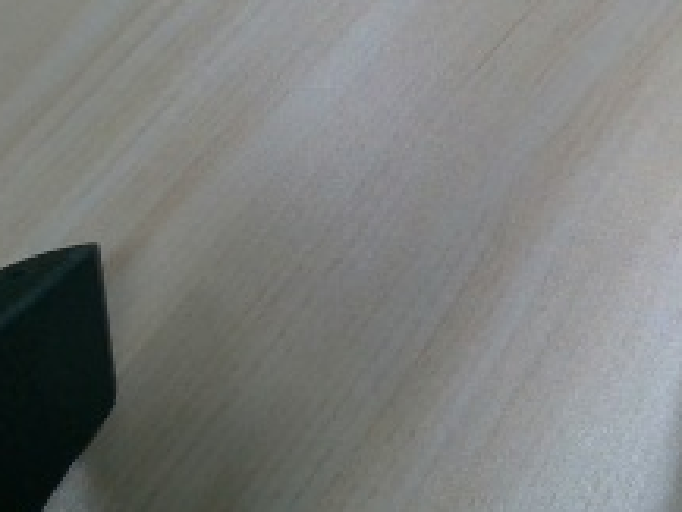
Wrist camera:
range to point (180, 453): 9.7 cm
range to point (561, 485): 9.3 cm
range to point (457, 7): 12.7 cm
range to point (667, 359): 9.9 cm
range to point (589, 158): 11.3 cm
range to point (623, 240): 10.7 cm
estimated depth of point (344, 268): 10.7 cm
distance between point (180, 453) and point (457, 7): 9.2 cm
